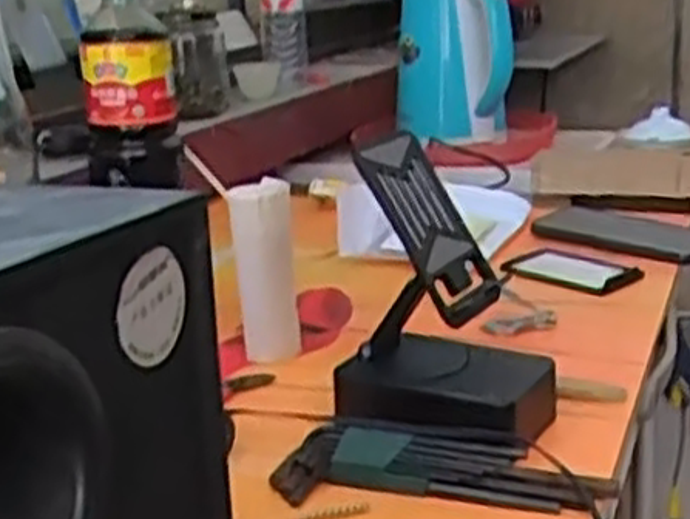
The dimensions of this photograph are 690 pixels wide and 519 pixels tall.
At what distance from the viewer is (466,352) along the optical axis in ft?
2.127

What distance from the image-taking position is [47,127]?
3.575ft

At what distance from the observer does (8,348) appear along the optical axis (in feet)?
0.674

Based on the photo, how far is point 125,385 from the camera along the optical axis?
248 mm

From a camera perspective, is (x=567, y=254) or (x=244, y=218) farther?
(x=567, y=254)

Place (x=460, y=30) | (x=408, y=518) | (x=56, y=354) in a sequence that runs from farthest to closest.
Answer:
(x=460, y=30), (x=408, y=518), (x=56, y=354)

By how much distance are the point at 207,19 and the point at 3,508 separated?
1.066 m

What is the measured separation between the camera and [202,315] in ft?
0.892

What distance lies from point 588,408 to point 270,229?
24.8 cm

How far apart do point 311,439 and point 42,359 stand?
1.351ft

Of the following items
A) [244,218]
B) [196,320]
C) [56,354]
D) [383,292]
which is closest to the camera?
[56,354]

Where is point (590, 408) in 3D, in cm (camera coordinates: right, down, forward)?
(15.4, 9.4, 67.0)

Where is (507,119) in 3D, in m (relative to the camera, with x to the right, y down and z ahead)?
(0.245, -0.212, 1.621)

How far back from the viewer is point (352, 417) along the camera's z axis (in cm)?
62.0

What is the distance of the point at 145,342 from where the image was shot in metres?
0.253

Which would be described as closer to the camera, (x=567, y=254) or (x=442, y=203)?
(x=442, y=203)

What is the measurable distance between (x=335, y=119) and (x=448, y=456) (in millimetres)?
999

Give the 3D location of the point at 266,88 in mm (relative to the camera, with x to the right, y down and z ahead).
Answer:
(-107, -233, 1481)

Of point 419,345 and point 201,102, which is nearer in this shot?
point 419,345

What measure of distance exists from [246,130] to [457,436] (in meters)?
0.741

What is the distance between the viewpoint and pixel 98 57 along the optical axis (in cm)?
89.3

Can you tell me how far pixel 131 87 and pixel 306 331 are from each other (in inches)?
10.00

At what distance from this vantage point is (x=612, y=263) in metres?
0.914
